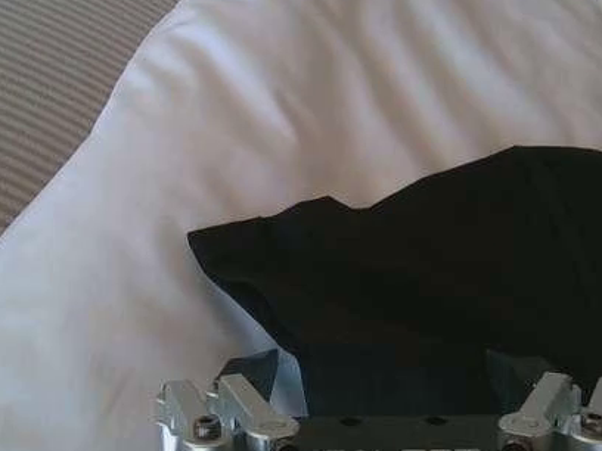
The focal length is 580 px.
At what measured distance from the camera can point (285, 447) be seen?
124 millimetres

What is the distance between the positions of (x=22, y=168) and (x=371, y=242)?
0.968ft

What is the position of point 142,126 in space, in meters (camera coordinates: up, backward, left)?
(0.047, -0.280, 0.074)

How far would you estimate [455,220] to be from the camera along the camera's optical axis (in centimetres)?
28.9

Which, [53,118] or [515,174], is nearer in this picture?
[515,174]

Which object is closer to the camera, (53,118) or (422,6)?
(422,6)

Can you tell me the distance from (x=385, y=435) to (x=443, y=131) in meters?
0.23

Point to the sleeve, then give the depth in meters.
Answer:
[276,255], 0.239 meters

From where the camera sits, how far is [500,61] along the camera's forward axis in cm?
39.1

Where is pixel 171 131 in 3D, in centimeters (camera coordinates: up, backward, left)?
(4.3, -27.4, 5.9)

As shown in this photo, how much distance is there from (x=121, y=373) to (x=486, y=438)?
123 millimetres

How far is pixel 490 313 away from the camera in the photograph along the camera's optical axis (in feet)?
0.84

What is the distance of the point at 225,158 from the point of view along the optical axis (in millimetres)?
265

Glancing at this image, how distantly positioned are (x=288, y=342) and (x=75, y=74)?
0.38m

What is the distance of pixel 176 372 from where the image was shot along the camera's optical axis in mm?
203

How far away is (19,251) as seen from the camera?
0.782 ft

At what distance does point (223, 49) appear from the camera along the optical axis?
0.32m

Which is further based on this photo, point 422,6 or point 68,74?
point 68,74
